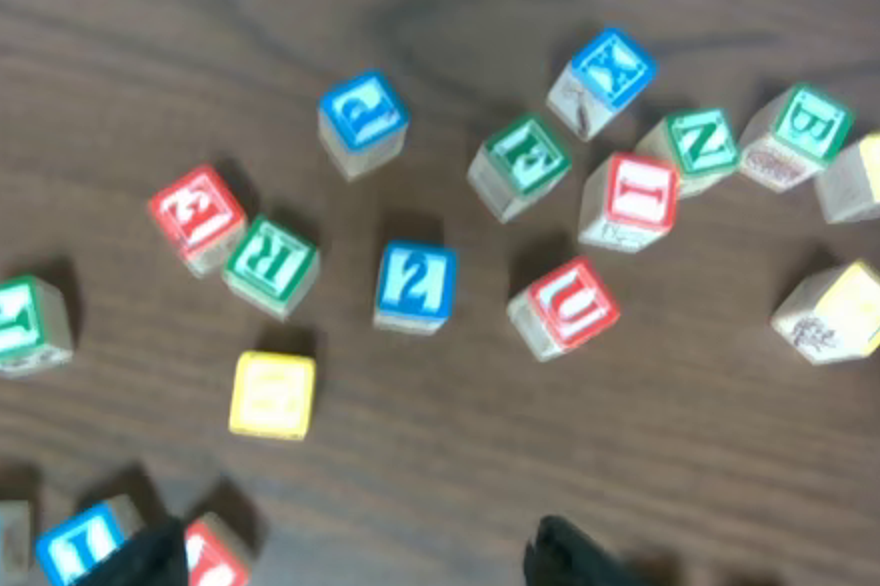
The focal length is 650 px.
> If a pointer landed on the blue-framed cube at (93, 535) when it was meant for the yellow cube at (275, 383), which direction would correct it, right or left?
right
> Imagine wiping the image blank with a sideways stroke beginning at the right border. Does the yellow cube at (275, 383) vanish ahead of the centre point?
no
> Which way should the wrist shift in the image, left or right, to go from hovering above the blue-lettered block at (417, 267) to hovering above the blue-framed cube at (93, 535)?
left
